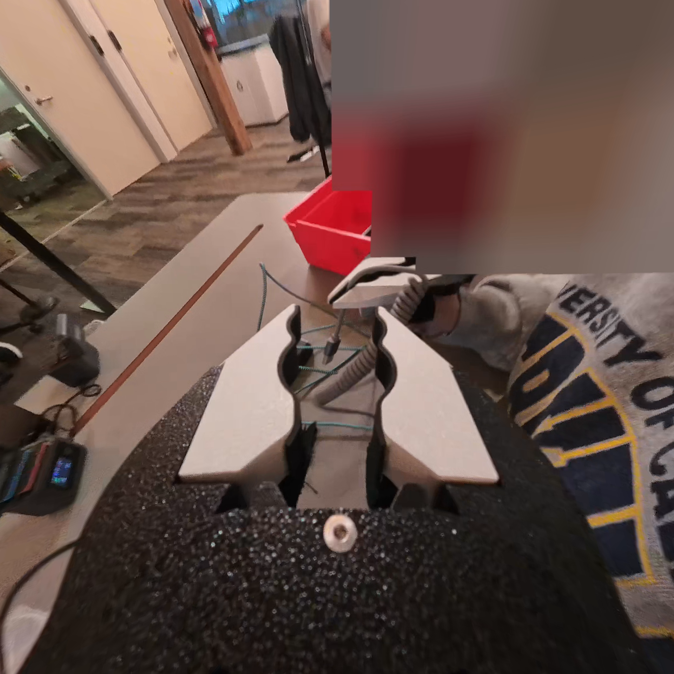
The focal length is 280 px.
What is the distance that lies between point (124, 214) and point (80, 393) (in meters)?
3.358

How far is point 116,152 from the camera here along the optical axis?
3.331m

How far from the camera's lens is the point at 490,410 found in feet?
0.259

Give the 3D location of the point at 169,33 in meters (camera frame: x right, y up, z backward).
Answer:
(-2.170, 3.916, -3.653)

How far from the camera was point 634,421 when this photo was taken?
0.518 ft

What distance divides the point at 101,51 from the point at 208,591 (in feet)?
16.089

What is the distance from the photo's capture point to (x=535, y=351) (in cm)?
26.6

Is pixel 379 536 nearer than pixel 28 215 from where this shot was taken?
Yes

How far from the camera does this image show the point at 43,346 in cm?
177.2

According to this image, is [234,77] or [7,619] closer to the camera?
[7,619]

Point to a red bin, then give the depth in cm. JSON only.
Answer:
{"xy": [328, 233], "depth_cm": 42.8}

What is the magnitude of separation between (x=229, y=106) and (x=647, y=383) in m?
4.010

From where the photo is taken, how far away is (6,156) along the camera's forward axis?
11.382 ft

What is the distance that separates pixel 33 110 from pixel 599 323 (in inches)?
174.68

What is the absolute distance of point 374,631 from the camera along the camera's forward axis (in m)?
0.040

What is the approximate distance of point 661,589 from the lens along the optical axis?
12.2 centimetres

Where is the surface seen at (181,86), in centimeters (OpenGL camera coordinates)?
(-213.2, 343.8, -388.1)

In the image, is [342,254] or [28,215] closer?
[342,254]
